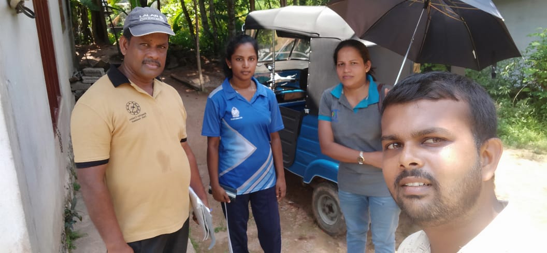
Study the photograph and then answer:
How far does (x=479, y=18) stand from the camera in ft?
7.77

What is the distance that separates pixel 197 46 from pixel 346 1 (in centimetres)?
731

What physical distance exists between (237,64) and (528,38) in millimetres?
8301

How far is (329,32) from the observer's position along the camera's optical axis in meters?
3.54

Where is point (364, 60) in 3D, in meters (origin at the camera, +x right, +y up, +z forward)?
(0.59, 0.43, 2.46)

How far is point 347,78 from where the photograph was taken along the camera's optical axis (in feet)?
8.04

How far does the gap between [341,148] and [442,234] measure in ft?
4.54

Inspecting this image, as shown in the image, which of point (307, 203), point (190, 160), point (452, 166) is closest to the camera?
point (452, 166)

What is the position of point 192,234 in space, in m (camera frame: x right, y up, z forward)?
(-0.84, -1.12, 3.94)

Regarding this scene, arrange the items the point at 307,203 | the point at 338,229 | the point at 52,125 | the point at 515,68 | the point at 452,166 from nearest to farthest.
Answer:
1. the point at 452,166
2. the point at 52,125
3. the point at 338,229
4. the point at 307,203
5. the point at 515,68

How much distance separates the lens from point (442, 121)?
1.01 metres

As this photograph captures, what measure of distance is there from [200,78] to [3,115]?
8095 millimetres

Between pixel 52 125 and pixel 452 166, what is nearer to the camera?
pixel 452 166

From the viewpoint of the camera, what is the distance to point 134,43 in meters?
1.91

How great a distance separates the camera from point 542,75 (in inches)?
262

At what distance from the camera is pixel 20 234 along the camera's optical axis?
5.16ft

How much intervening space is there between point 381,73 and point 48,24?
13.1 ft

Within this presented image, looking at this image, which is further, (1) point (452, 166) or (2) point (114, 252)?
(2) point (114, 252)

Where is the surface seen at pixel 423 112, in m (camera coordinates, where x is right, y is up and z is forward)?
(0.41, 0.04, 1.05)

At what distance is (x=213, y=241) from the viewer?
7.52 ft

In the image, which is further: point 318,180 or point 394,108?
point 318,180

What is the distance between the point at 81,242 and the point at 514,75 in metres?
8.05

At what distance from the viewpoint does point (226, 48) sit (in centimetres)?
275
